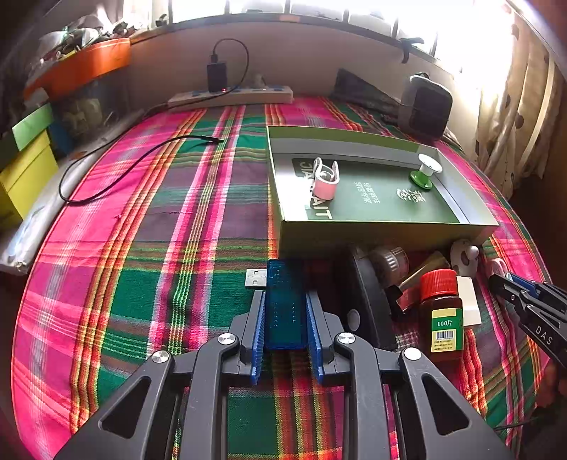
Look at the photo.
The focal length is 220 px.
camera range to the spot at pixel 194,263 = 143 mm
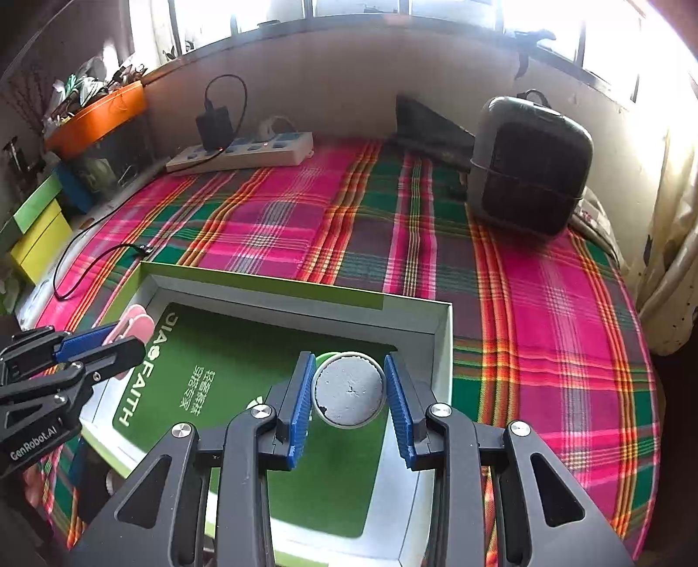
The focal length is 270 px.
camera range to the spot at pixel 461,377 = 153 mm
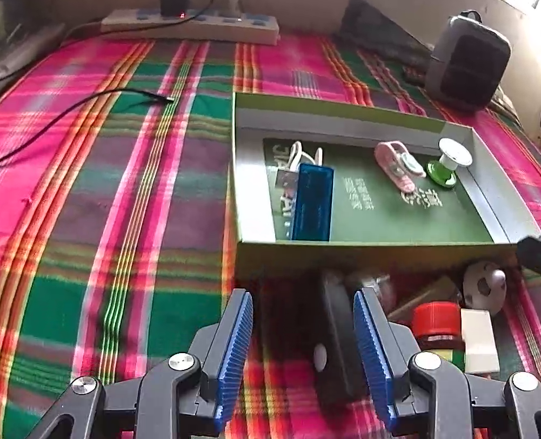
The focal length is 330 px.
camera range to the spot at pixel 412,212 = 240 mm
